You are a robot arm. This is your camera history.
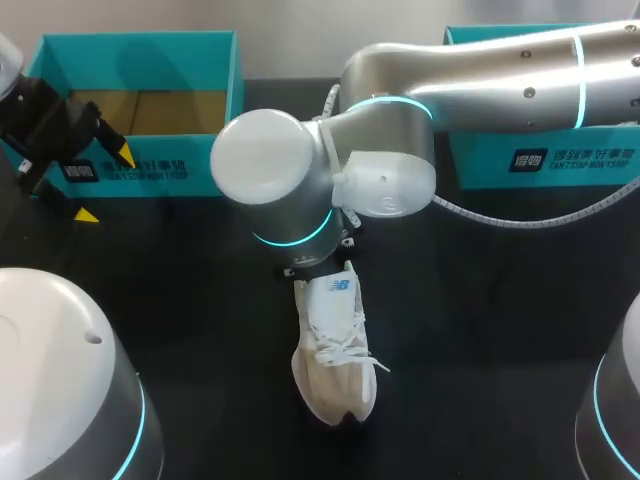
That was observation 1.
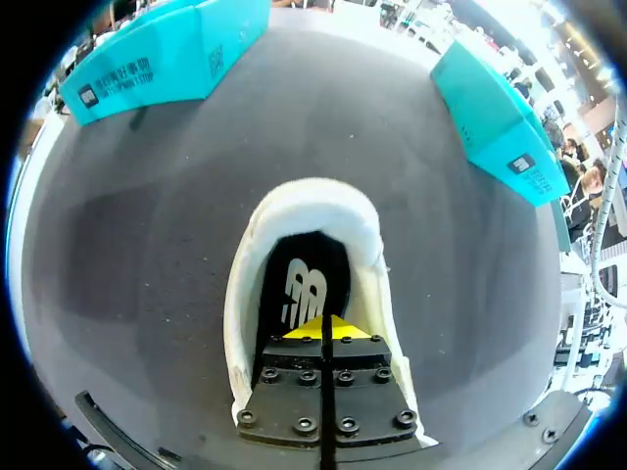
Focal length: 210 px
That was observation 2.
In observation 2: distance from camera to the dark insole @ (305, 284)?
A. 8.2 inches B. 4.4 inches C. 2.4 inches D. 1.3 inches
B
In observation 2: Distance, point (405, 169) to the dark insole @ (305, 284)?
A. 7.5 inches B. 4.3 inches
A
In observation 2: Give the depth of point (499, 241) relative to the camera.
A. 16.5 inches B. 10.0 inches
B
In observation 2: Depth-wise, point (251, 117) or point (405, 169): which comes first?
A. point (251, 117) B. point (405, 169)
A
